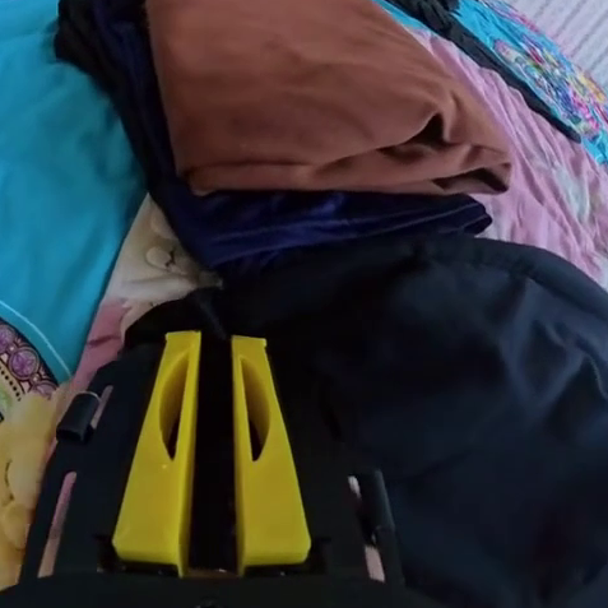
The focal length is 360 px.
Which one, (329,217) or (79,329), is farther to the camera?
(329,217)

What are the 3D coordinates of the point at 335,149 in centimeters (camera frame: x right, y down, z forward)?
(2.2, -9.1, 20.6)

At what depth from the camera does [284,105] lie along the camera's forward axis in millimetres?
193

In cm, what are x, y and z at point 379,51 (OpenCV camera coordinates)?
(7.0, -20.1, 25.3)

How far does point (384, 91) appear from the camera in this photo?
0.214 metres

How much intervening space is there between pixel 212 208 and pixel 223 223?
0.039 ft

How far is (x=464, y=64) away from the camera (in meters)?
0.521

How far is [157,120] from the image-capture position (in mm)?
222

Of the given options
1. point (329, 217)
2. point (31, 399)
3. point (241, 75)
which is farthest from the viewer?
point (329, 217)

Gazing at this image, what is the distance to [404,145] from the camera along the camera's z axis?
239 millimetres

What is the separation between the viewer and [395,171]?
0.784ft

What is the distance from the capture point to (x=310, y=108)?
19.7cm

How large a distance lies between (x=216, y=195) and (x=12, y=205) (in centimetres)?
14.7

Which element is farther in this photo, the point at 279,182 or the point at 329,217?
the point at 329,217

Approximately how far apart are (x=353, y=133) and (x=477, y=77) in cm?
50.0

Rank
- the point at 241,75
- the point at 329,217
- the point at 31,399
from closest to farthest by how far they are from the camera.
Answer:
1. the point at 31,399
2. the point at 241,75
3. the point at 329,217

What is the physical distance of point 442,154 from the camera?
0.828 ft

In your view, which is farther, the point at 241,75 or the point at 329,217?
the point at 329,217

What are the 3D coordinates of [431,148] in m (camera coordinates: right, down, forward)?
(0.096, -0.112, 0.247)

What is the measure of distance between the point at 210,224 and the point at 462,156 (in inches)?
7.99

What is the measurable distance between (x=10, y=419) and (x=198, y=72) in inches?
9.20

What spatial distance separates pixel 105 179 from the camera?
0.223m

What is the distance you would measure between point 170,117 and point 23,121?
0.156 metres
